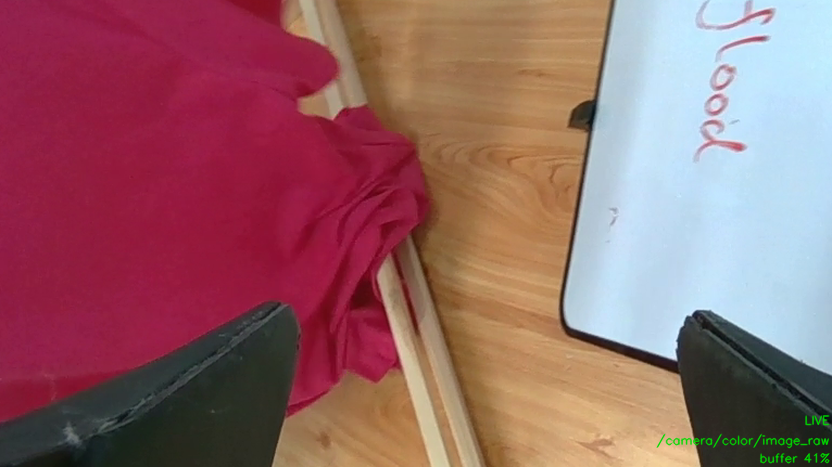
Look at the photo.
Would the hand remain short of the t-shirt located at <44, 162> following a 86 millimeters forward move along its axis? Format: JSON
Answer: {"value": true}
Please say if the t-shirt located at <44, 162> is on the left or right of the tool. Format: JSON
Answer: {"value": "left"}
